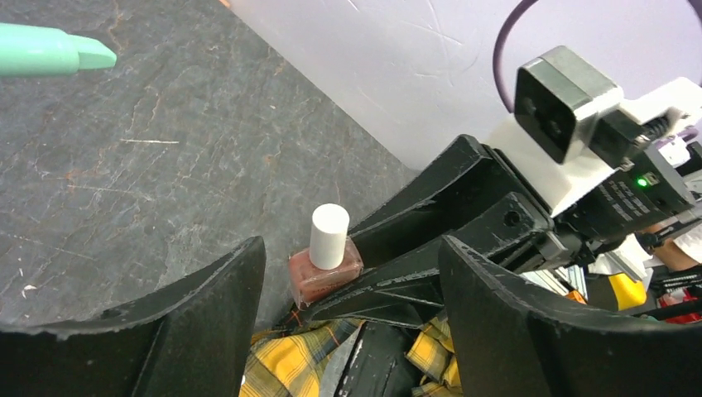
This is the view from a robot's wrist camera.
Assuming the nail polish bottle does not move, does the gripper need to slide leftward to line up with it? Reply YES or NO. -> YES.
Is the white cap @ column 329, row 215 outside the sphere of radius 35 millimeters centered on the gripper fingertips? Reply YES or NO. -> NO.
